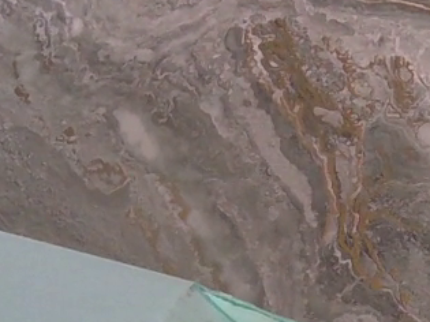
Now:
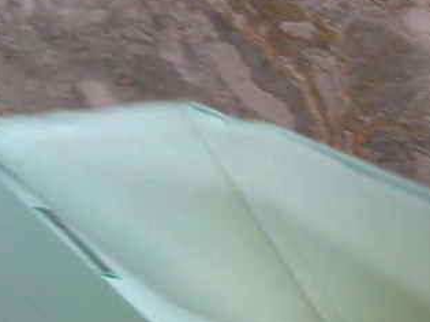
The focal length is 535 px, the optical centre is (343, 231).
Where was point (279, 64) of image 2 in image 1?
[306, 142]
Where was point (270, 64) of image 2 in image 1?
[299, 140]
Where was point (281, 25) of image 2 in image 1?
[314, 108]
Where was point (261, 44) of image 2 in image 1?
[293, 120]
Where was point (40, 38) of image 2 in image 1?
[83, 59]
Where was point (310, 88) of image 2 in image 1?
[330, 168]
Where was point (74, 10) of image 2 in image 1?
[122, 42]
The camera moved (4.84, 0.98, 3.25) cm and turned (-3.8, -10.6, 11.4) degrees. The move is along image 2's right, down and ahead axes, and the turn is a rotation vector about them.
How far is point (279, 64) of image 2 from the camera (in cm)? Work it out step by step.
Match in image 1: (306, 142)
Lens distortion: small
With the camera's turn undone = (306, 142) rotated by (3.8, 10.6, -11.4) degrees = (384, 104)
Shift in x = 384 - 279 = 105 px
Pixels from centre = 384 - 343 = 41 px
Depth = (focal length · move right - pixels from centre · move ahead) / shift = (535 · 4.84 - 41 · 3.25) / 105 = (2589.4 - 133.25) / 105 = 2456.15 / 105 = 23.4 cm
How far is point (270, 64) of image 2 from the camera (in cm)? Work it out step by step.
Match in image 1: (299, 140)
Lens distortion: small
With the camera's turn undone = (299, 140) rotated by (3.8, 10.6, -11.4) degrees = (377, 104)
Shift in x = 377 - 270 = 107 px
Pixels from centre = 377 - 343 = 34 px
Depth = (focal length · move right - pixels from centre · move ahead) / shift = (535 · 4.84 - 34 · 3.25) / 107 = (2589.4 - 110.5) / 107 = 2478.9 / 107 = 23.2 cm
